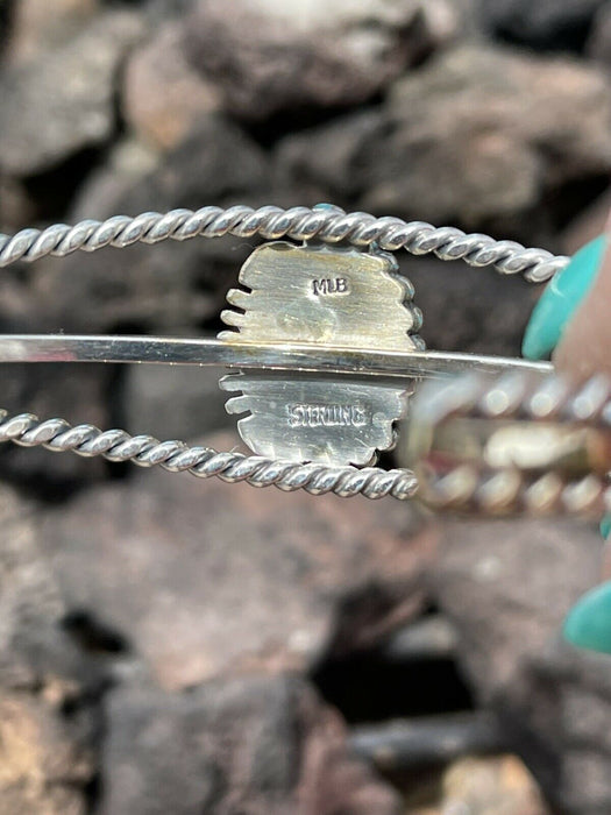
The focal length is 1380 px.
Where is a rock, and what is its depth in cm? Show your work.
Position in the image: (233, 571)
Edges: (55, 560), (411, 581)
Apparent size = √((411 − 55)² + (581 − 560)²) = 357 px
Actual size ≈ 14.0 cm
Depth = focal length × actual size ÷ apparent size = 1380 × 14.0 ÷ 357 = 54.1 cm
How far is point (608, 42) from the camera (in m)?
0.600
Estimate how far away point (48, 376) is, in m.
0.555
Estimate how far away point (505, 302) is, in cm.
54.9
